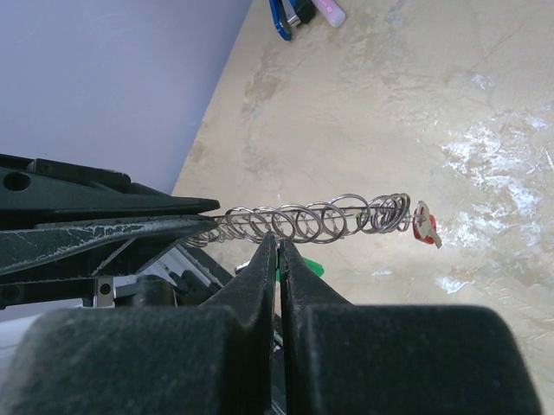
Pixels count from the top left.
From this vantage point, how far off is the surface at [194, 67] in centimeters?
=> 66.5
Camera distance of the surface at [264, 105] in centimeters?
=> 57.2
How far does the camera sit from the surface at [186, 148] in centimeters?
=> 71.1
Between the surface at [240, 45] and the surface at [537, 182], what's closest to the camera?
=> surface at [537, 182]
Say the depth of the surface at [499, 93]. I need it in centimeters.
=> 33.6
How far do you reckon the surface at [240, 45] is from the surface at [531, 33] in centimeters?
=> 49.3
